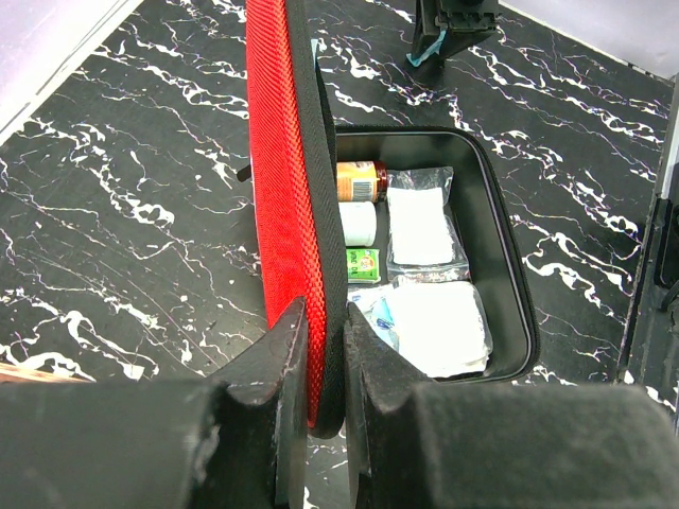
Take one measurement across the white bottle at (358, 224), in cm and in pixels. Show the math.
Real size ≈ 4.4 cm
Edge pixels: (357, 203), (359, 246)
Apparent size = √((359 - 357)² + (246 - 203)²) = 43 px
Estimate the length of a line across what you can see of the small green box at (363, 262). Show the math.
Real size ≈ 3.4 cm
Edge pixels: (363, 248), (363, 282)
Apparent size = 282 - 248 = 34 px
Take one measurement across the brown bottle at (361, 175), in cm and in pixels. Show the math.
Real size ≈ 4.2 cm
Edge pixels: (361, 161), (361, 202)
Apparent size = 202 - 161 = 41 px
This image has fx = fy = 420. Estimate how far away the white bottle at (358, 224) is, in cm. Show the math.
Depth = focal length · real size / apparent size = 420 · 4.4 / 43 = 43.0 cm
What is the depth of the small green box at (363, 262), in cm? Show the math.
Depth = focal length · real size / apparent size = 420 · 3.4 / 34 = 42.0 cm
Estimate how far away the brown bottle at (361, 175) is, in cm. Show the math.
Depth = focal length · real size / apparent size = 420 · 4.2 / 41 = 43.0 cm
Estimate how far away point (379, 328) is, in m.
0.381
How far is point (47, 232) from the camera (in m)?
0.412
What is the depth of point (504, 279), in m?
0.388
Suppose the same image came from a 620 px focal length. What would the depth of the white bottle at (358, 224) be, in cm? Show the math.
Depth = focal length · real size / apparent size = 620 · 4.4 / 43 = 63.4 cm
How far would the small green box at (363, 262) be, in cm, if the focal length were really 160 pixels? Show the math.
Depth = focal length · real size / apparent size = 160 · 3.4 / 34 = 16.0 cm
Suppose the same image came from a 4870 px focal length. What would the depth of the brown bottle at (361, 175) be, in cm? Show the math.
Depth = focal length · real size / apparent size = 4870 · 4.2 / 41 = 498.9 cm
